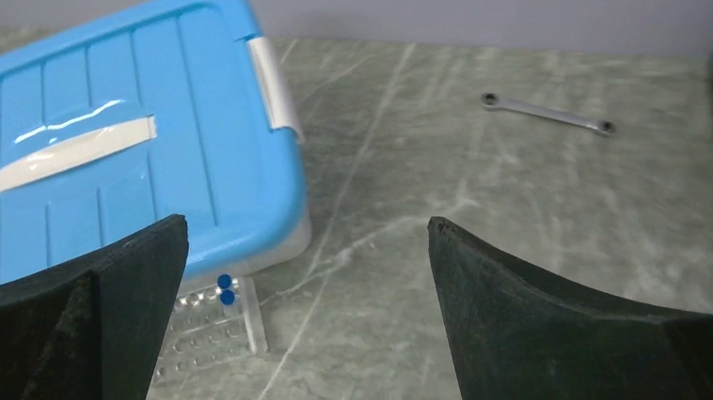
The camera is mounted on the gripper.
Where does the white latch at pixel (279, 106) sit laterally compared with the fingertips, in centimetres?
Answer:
left by 2.5 centimetres
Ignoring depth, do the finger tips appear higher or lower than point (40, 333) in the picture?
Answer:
higher
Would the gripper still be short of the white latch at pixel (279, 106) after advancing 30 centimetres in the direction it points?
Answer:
no
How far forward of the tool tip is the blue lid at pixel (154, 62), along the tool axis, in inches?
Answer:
approximately 7.8 inches
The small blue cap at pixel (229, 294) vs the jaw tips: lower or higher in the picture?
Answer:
lower
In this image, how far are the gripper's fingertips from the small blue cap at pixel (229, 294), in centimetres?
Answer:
approximately 23.9 centimetres
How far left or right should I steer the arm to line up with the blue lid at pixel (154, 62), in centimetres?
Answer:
left by 13.1 centimetres
